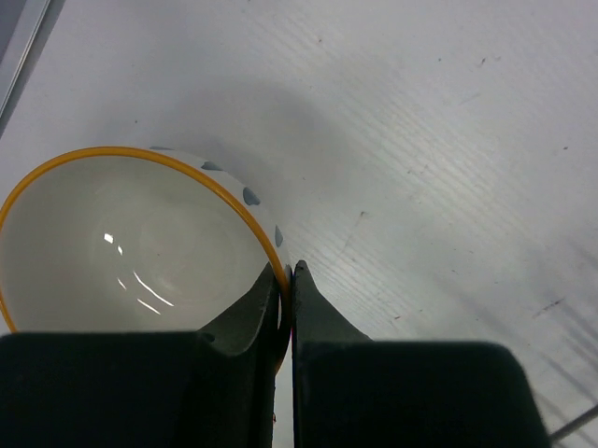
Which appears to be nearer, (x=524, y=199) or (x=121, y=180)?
(x=121, y=180)

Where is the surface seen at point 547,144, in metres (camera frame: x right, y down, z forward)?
(0.120, -0.041, 0.178)

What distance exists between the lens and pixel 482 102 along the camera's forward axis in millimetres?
173

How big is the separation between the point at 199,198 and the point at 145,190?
22 millimetres

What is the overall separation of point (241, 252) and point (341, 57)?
102 mm

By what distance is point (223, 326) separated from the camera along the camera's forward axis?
82 mm

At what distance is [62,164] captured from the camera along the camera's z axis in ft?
0.43

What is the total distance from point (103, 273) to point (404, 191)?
0.493 feet

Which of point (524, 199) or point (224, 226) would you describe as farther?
point (524, 199)

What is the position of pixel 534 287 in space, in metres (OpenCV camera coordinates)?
(0.131, 0.035, 0.205)

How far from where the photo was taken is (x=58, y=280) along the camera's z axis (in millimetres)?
152

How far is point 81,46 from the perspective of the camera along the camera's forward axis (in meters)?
0.18

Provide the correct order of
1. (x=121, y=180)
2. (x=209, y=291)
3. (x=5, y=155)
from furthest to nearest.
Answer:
1. (x=5, y=155)
2. (x=209, y=291)
3. (x=121, y=180)

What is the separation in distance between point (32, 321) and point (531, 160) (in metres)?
0.24

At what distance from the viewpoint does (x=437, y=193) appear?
19.0cm

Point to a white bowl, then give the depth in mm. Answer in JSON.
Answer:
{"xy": [122, 243], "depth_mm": 160}

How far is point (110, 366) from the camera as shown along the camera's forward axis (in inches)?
1.28

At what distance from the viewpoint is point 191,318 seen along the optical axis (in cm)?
17.0
